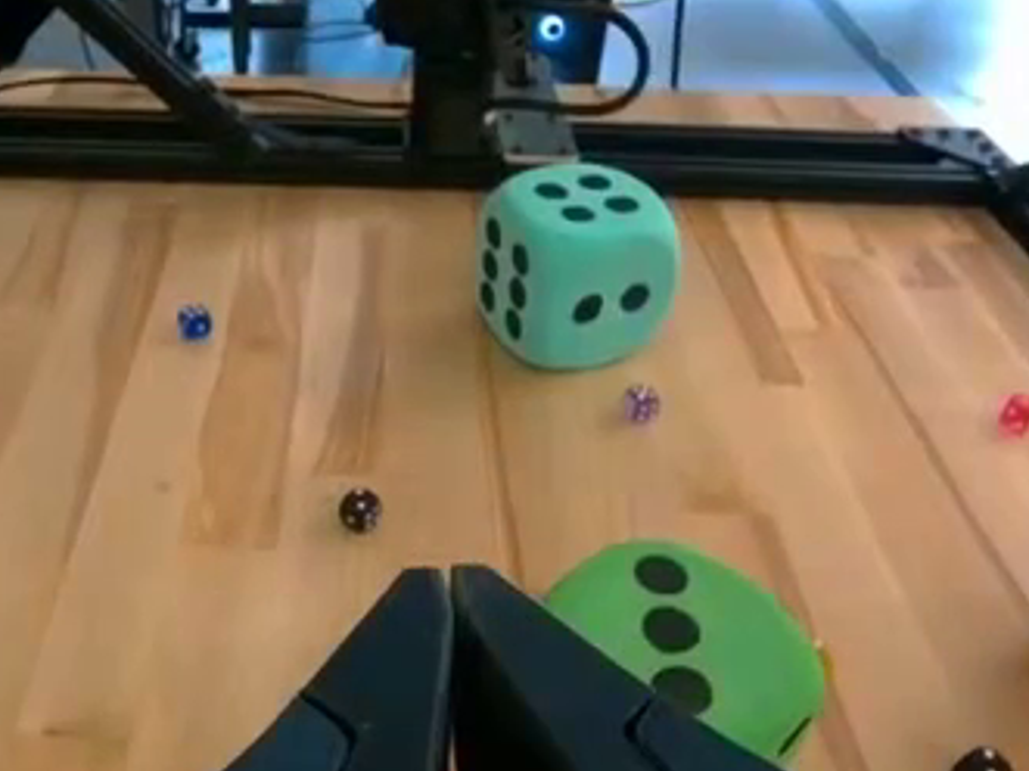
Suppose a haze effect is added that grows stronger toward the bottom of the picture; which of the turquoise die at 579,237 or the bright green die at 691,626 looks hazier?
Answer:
The bright green die.
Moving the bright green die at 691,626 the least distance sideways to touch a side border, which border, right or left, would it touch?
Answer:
Right.
